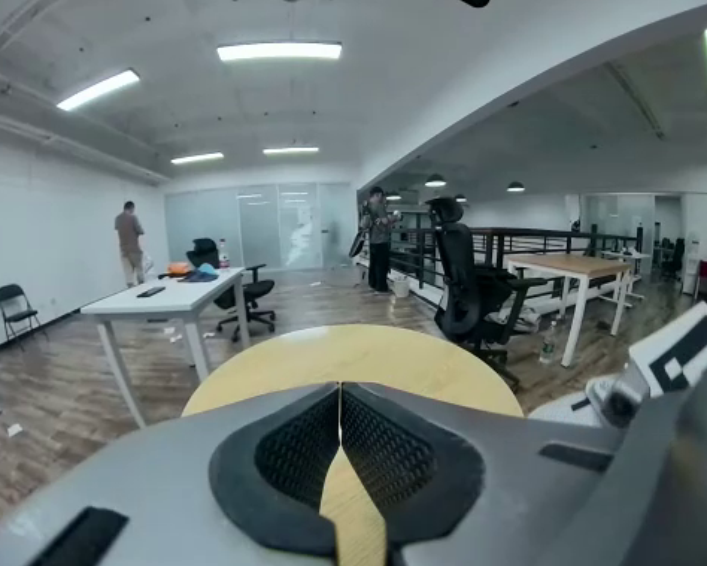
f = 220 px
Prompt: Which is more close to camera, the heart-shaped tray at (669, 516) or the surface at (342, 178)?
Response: not in frame

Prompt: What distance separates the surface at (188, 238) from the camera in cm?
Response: 507

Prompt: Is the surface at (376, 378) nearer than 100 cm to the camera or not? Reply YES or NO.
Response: YES

